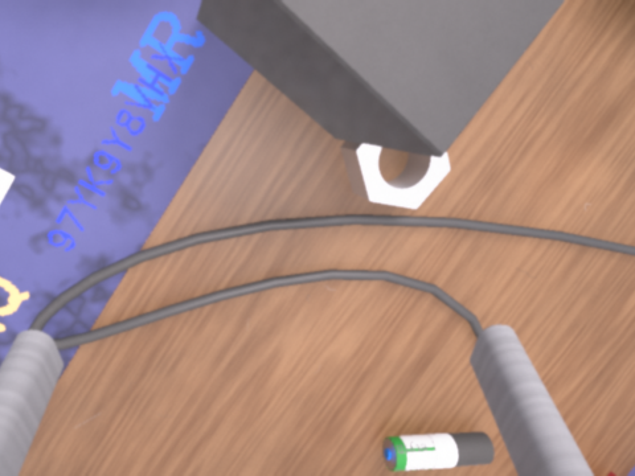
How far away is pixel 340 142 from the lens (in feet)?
0.58

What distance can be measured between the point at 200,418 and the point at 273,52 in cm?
14.5

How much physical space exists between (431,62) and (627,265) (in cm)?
18.8

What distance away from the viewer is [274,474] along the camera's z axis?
0.21m

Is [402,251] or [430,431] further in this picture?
[430,431]

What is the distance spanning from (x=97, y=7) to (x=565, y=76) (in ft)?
0.58

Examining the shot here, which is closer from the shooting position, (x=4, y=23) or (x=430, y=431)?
(x=4, y=23)

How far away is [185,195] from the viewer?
0.539 ft

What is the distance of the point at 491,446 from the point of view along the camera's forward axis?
0.735 ft

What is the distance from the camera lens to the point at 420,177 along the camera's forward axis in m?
0.17

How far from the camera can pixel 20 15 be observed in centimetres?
13.7

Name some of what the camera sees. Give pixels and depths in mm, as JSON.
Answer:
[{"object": "nut", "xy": [405, 184], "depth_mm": 177}, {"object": "battery", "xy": [437, 451], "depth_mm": 215}]

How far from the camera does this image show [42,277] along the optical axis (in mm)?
158

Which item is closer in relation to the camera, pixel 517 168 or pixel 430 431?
pixel 517 168

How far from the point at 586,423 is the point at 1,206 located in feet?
0.95

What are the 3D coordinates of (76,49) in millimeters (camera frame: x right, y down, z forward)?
(-77, -60, 144)

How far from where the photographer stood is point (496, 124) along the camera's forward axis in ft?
0.64

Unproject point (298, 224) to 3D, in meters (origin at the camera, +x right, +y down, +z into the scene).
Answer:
(-0.007, -0.005, 0.176)
